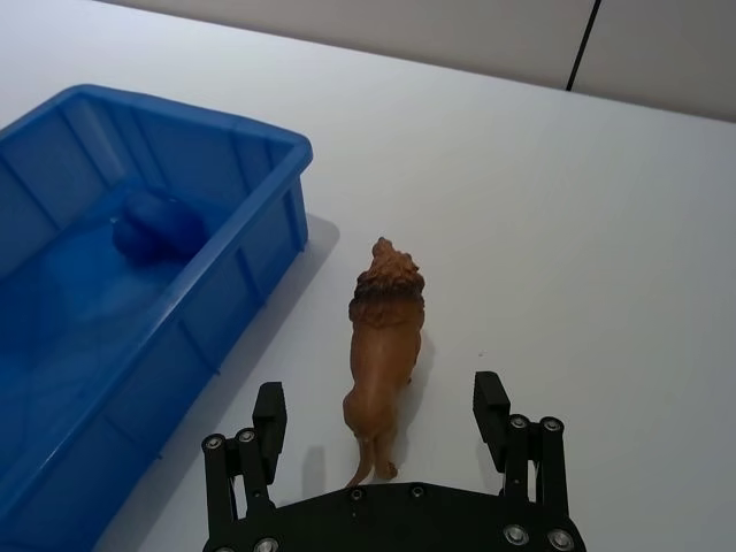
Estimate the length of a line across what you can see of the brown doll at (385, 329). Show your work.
True size ≈ 10.0 cm
Edge pixels: (376, 473), (391, 243)
Size in the image = √((391 − 376)² + (473 − 243)²) = 230 px
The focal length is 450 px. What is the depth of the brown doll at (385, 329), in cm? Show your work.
Depth = focal length × true size / size in the image = 450 × 10.0 / 230 = 19.6 cm
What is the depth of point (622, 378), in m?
0.232
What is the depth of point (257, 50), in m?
0.462
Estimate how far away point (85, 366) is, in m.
0.240
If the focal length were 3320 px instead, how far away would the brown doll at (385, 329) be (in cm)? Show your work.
Depth = focal length × true size / size in the image = 3320 × 10.0 / 230 = 144.3 cm
